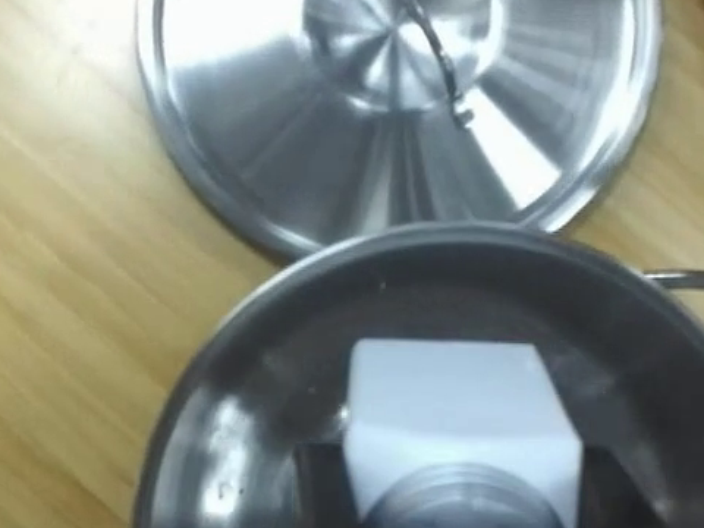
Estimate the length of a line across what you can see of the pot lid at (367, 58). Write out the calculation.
True size: about 12.2 cm
Edges: (135, 58), (660, 58)
Apparent size = 660 - 135 = 525 px
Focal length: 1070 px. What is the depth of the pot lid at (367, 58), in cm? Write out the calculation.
Depth = focal length * true size / apparent size = 1070 * 12.2 / 525 = 24.9 cm
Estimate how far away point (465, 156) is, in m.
0.249
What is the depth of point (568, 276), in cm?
19.6
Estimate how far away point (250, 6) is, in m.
0.254
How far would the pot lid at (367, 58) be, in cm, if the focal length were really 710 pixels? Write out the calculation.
Depth = focal length * true size / apparent size = 710 * 12.2 / 525 = 16.5 cm
